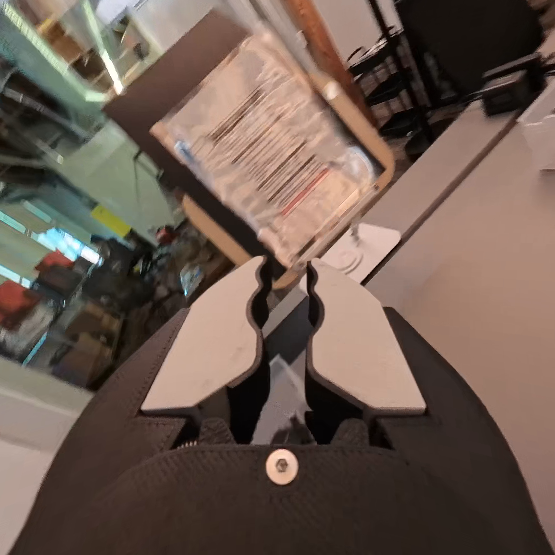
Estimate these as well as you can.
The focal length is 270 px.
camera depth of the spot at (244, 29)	0.5m
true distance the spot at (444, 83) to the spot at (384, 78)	0.5m
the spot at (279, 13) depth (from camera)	3.8m
